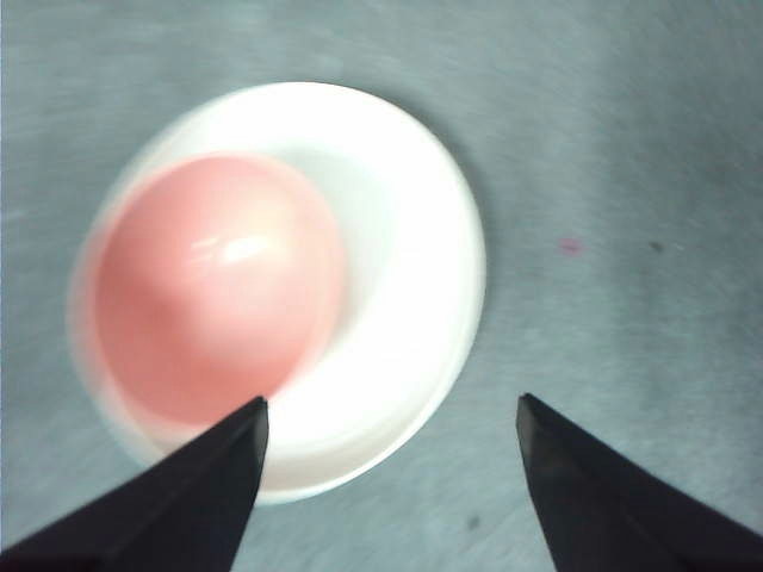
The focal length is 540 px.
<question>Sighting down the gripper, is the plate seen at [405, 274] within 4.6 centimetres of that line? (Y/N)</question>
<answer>Y.</answer>
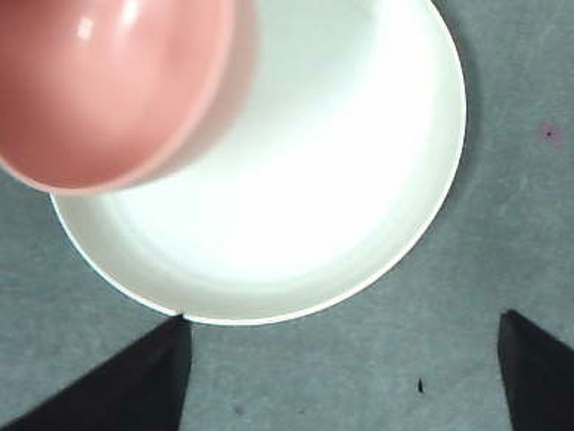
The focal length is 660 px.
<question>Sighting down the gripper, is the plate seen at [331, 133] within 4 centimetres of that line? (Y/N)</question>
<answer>Y.</answer>
